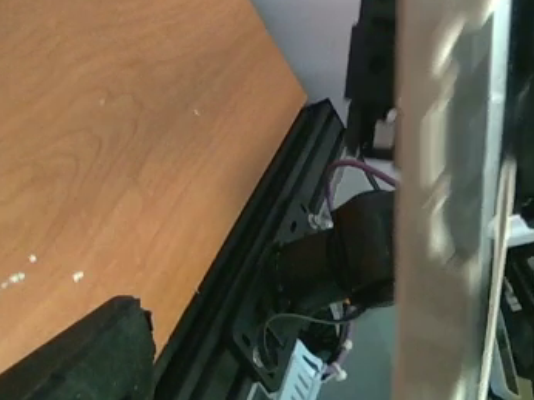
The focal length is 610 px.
the edge-on phone at x=465, y=50 distance (gripper tips) (cm):
5.0
